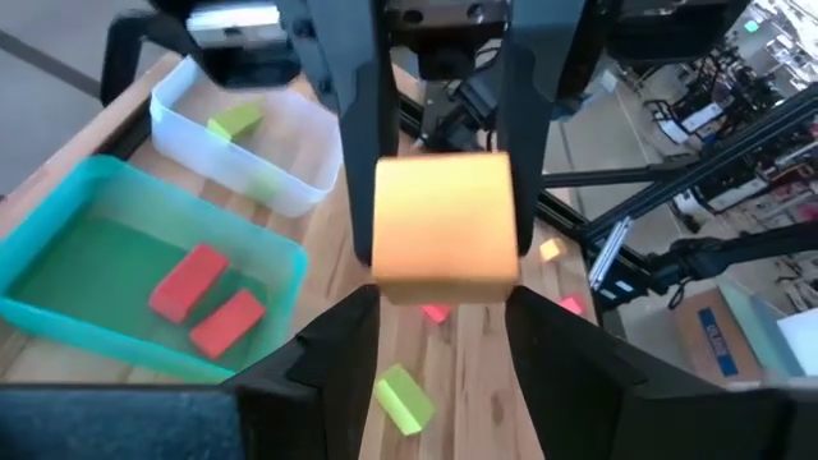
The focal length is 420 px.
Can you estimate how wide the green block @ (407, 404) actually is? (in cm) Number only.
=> 3.8
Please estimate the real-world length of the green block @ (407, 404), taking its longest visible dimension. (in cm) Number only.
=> 6.1
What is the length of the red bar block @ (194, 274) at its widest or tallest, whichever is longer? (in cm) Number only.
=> 6.5
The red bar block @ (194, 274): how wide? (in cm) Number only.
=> 3.2
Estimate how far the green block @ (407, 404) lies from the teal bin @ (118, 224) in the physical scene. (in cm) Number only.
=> 30.6
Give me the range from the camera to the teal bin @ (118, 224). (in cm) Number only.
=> 35.5
